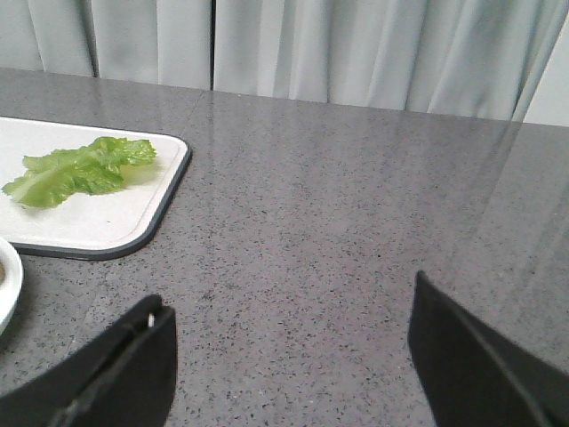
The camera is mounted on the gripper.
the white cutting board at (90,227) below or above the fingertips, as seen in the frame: above
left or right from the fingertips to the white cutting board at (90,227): left
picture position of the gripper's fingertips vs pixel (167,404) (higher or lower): higher
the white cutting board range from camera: 401 millimeters
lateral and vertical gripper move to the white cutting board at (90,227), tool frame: left 179 millimeters / down 90 millimeters
